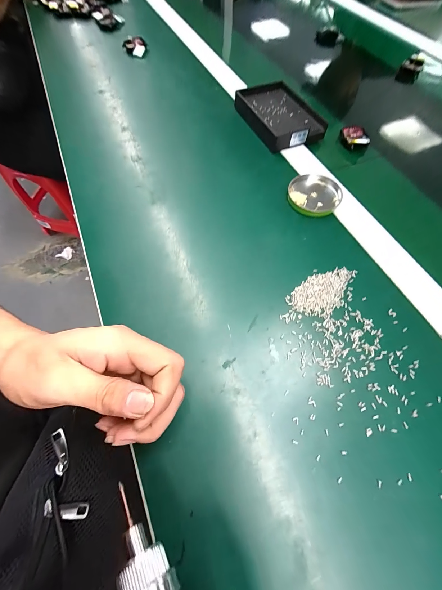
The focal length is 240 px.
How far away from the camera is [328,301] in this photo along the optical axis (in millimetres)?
251

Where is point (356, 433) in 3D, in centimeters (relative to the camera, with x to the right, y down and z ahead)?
(11.1, 11.4, 20.0)

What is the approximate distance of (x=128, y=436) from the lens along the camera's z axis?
14.7cm

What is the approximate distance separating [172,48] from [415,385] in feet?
2.342

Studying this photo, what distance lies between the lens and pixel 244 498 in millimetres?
185

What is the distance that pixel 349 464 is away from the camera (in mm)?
191

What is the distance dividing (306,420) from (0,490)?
11.69 inches

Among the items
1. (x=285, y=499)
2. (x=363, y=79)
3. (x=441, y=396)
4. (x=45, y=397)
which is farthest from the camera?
(x=363, y=79)

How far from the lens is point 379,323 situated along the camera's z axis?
0.240 m

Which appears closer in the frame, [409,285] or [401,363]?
[401,363]

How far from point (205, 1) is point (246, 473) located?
1.826 m

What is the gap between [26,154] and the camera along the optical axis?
727 mm

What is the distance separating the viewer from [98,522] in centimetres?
23.0

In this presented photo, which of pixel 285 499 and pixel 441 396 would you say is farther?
pixel 441 396

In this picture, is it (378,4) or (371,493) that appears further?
(378,4)

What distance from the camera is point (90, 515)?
23.2cm

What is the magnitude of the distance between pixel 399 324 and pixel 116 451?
325 mm

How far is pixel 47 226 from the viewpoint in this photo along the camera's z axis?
3.552 feet

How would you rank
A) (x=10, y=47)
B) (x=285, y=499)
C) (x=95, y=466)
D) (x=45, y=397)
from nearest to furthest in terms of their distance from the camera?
1. (x=45, y=397)
2. (x=285, y=499)
3. (x=95, y=466)
4. (x=10, y=47)

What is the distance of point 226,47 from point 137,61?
935 millimetres

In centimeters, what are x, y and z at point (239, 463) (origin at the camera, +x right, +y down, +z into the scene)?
(1.5, 13.5, 19.5)

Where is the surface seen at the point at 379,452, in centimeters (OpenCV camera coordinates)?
(12.6, 12.6, 19.4)
